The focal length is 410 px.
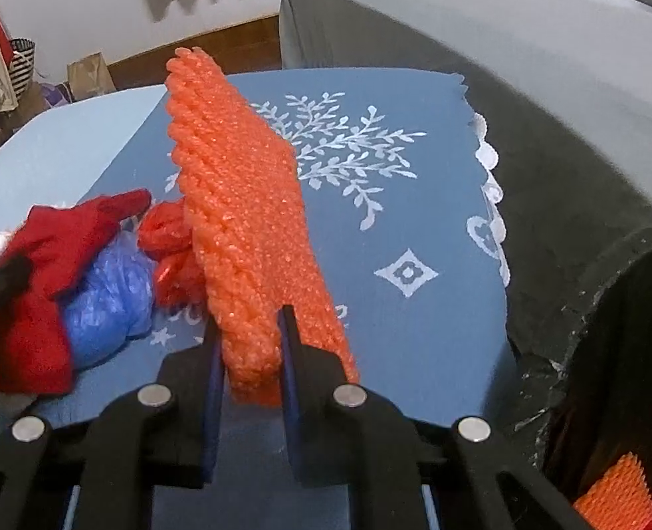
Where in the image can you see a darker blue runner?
[383, 197]

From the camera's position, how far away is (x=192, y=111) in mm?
138

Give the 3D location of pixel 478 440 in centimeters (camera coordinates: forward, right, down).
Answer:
(7.2, 3.1, 3.5)

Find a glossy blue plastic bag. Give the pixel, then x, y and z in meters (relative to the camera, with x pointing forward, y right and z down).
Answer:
(110,296), at (0.185, -0.107, 0.018)

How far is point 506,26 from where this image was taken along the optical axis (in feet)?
1.910

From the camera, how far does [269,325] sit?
106 millimetres

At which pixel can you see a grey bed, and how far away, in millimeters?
(482, 4), 683 millimeters

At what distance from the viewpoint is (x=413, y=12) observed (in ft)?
2.346

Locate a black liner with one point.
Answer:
(649, 316)

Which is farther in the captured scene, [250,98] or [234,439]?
[250,98]

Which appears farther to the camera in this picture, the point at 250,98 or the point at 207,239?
the point at 250,98

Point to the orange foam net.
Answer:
(243,210)

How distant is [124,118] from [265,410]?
1.234 ft

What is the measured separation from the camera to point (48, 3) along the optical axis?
134.3 centimetres

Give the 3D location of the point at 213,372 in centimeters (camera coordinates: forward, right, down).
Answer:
(9.0, -2.5, 2.5)

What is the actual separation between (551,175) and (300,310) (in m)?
0.483

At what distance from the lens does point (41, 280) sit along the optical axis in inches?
6.48

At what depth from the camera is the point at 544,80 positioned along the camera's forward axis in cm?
46.9

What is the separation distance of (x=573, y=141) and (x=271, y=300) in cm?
46.6

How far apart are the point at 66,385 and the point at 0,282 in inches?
2.50

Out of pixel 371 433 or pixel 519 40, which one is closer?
pixel 371 433

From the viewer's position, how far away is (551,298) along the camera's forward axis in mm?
540
